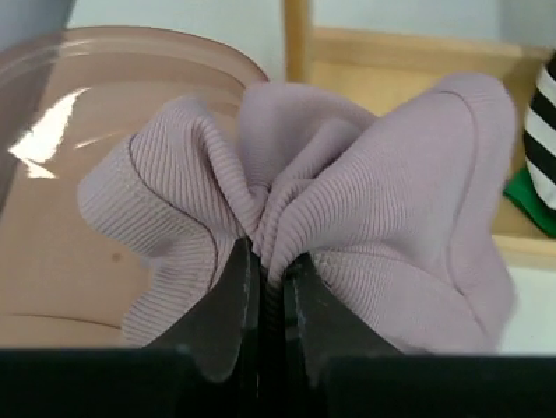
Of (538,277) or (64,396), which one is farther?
(538,277)

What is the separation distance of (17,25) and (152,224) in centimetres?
64.1

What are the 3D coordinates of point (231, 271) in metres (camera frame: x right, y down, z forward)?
(-0.010, 0.013, 0.114)

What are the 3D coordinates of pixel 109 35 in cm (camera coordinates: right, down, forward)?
(-17.3, -17.8, 55.3)

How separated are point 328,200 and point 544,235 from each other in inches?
19.77

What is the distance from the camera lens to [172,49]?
0.553 meters

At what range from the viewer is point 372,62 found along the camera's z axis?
0.629m

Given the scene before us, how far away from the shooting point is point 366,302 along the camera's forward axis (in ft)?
0.457

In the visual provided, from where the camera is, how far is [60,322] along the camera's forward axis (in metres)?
0.560

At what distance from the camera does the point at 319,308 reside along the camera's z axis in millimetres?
97

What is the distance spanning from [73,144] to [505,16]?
544 mm

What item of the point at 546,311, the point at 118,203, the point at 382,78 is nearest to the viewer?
the point at 118,203

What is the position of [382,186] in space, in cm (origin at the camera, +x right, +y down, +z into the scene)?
(2.7, -0.6, 13.9)

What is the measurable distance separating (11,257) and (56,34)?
240mm

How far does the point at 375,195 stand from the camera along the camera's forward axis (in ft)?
0.451

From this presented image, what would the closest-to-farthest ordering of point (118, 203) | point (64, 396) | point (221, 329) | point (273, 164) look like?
point (64, 396), point (221, 329), point (118, 203), point (273, 164)

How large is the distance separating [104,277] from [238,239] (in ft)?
1.565

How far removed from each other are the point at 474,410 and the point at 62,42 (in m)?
0.596

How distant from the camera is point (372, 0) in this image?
2.222 feet

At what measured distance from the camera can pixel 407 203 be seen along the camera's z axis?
0.469 feet

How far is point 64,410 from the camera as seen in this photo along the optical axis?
0.033 m

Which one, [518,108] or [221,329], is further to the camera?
[518,108]

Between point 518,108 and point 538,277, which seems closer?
point 538,277
